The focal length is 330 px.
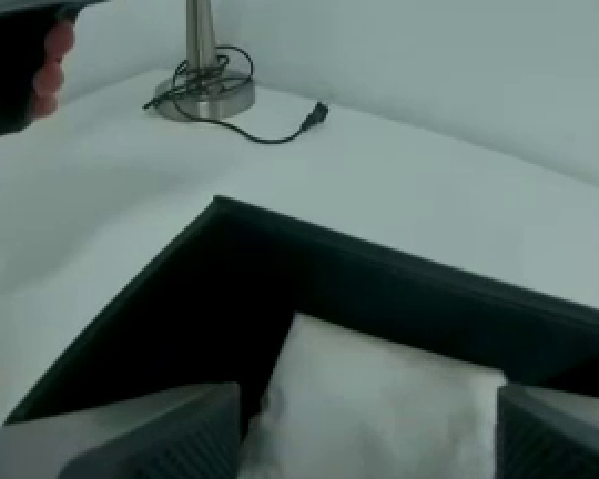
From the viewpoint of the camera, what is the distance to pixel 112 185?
1.133 ft

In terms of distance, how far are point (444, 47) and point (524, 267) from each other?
30.7cm

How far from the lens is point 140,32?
59.8 centimetres

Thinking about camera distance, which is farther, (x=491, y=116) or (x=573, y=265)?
(x=491, y=116)

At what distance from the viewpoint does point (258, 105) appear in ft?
1.60

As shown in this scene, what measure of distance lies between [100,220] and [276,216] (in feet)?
0.78

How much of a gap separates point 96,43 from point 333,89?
18.30 inches

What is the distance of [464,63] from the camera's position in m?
0.37

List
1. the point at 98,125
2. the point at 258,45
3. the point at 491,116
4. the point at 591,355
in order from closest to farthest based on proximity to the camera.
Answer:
the point at 591,355 < the point at 491,116 < the point at 98,125 < the point at 258,45

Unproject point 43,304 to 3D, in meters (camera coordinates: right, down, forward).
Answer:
(-0.203, 0.052, 0.237)

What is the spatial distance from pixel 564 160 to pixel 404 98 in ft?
0.81

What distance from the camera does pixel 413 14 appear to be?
0.37 metres

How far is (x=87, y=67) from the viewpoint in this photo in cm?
55.5

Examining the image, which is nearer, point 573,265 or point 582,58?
point 573,265

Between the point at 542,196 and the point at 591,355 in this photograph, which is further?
the point at 542,196

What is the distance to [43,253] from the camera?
275mm

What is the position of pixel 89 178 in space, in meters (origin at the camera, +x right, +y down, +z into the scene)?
(-0.240, -0.066, 0.355)

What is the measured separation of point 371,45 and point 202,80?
0.25m

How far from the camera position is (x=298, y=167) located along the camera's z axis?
363mm

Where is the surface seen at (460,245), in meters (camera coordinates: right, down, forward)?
(0.141, 0.006, 0.272)

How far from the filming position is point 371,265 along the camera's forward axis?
0.13 m

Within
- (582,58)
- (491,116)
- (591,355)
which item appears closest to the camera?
(591,355)

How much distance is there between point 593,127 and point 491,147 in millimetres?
142
